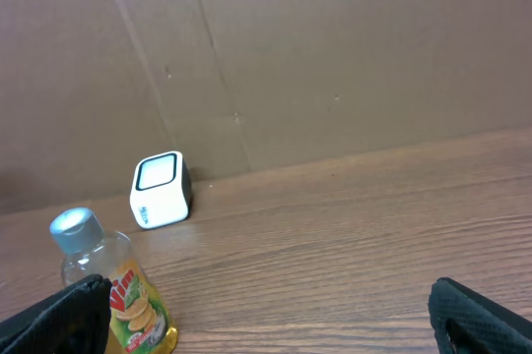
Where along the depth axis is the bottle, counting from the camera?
Approximately 10.0 inches
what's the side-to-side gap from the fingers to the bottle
5.8 inches to the left
